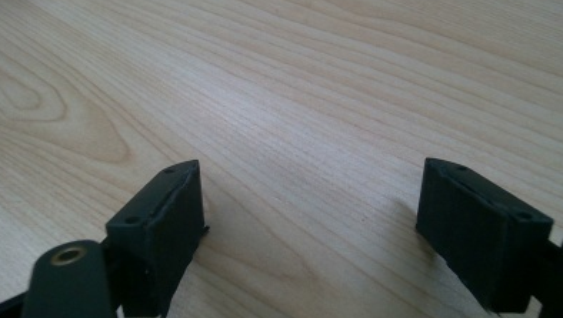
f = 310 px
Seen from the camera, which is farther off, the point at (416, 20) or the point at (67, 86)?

The point at (416, 20).

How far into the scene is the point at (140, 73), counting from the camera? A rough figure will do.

Approx. 14 centimetres.

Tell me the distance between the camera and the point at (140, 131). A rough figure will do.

Approx. 12 centimetres.

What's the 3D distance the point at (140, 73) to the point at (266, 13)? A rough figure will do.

Approx. 7 centimetres.

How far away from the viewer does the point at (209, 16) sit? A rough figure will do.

Approx. 16 centimetres.

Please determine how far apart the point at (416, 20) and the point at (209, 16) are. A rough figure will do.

Approx. 11 centimetres.

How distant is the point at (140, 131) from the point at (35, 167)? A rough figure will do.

Approx. 4 centimetres.

